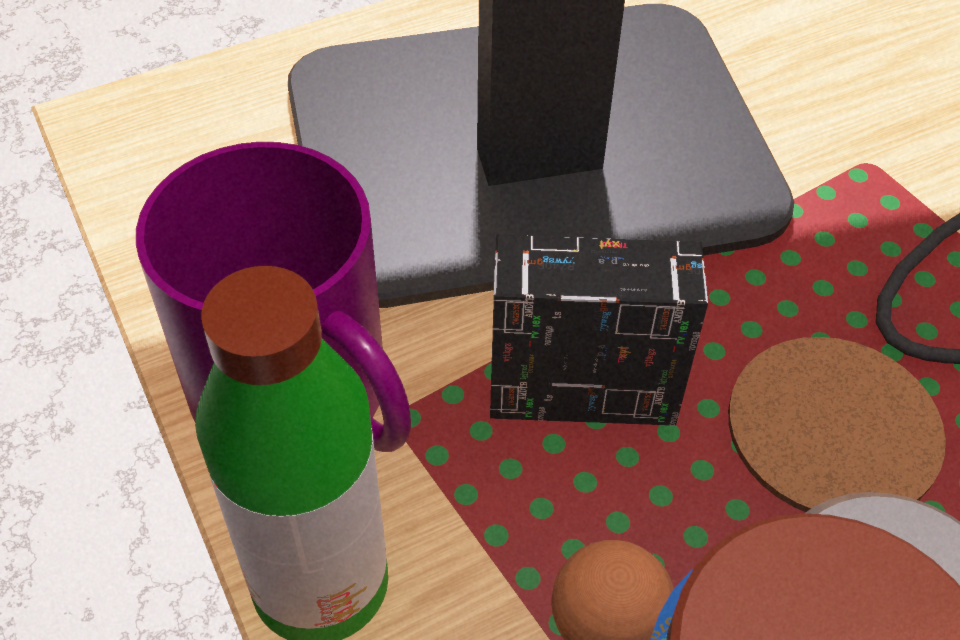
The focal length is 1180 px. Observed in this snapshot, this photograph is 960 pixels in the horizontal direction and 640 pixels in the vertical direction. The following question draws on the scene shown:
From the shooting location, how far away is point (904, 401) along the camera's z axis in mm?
482

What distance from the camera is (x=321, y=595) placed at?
1.280 feet

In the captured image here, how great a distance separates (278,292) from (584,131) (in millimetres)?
253

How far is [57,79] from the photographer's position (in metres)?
1.553

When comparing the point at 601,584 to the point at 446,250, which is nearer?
the point at 601,584

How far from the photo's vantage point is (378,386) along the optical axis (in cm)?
40.1

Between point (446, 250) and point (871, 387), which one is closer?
point (871, 387)

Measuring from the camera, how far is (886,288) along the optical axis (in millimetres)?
516

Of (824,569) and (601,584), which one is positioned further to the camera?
(601,584)

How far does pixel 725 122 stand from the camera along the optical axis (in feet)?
1.881

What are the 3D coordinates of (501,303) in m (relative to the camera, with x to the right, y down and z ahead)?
(0.008, -0.006, 0.419)

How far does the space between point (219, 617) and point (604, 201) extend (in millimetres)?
717

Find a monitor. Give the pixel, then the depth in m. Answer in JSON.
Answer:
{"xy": [539, 138], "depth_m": 0.528}

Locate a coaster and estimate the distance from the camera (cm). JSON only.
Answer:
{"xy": [834, 423], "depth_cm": 47.5}

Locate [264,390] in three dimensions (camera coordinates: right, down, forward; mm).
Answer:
(-57, 19, 315)

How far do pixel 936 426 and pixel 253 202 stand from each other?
286 millimetres

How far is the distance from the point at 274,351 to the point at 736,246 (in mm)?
289

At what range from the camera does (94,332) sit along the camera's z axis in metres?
1.301

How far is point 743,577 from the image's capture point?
0.940 ft
